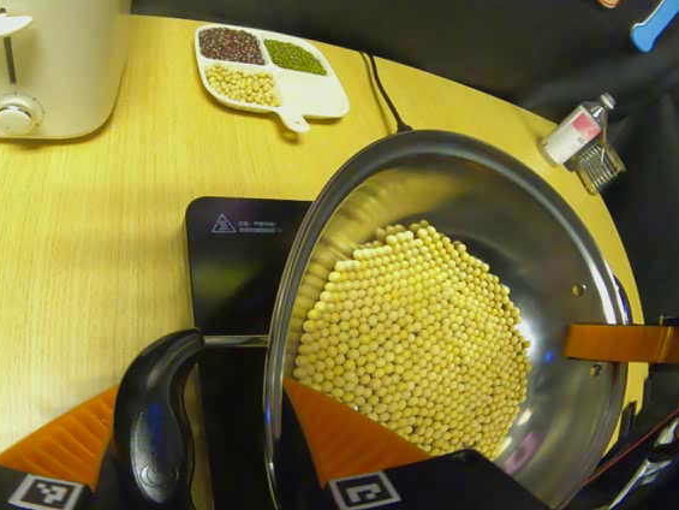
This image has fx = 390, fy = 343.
farther from viewpoint the white toaster at pixel (37, 25) vs the wooden counter at pixel (13, 260) - the wooden counter
measured depth of the black cooktop at pixel (239, 260) - 197 mm
the divided dish at pixel (272, 67) camera depth - 340 mm
3D distance between the divided dish at pixel (272, 67) and the white toaster at pixel (37, 25) - 250 mm
dist the wooden counter at pixel (13, 260) to the steel pot at pixel (518, 224) - 326 mm
farther target (the steel pot at pixel (518, 224), the surface at (45, 342)) - the steel pot at pixel (518, 224)
dist the surface at (45, 342) to the black cooktop at pixel (239, 260) - 123 mm
